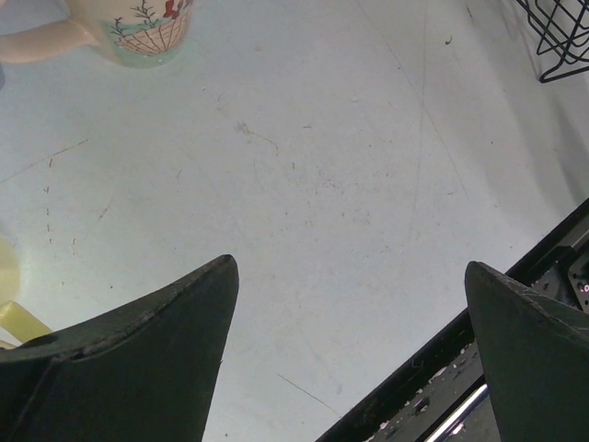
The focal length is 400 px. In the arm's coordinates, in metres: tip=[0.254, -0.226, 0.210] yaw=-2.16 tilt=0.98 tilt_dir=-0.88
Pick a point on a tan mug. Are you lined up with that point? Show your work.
Tan mug: pixel (132, 29)
Going straight down, the gripper lands at: (256, 252)
Offset right in the image ~ -0.087 m
Offset up in the image ~ 0.133 m
Image right, in the arm's axes = (cos(yaw), sin(yaw)) = (cos(-2.16), sin(-2.16)) = (-0.556, -0.831)
Image up, in the arm's axes = (-sin(yaw), cos(yaw)) = (0.831, -0.556)
Move = offset right * image right + offset up * image up = -0.087 * (-0.556, -0.831) + 0.133 * (0.831, -0.556) = (0.159, -0.002) m
Target = tip + move = (0.254, -0.226) + (0.159, -0.002) = (0.413, -0.228) m
Length of the move = sqrt(0.159**2 + (-0.002)**2) = 0.159 m
Lined up (within 0.02 m)? 0.159 >= 0.02, so no
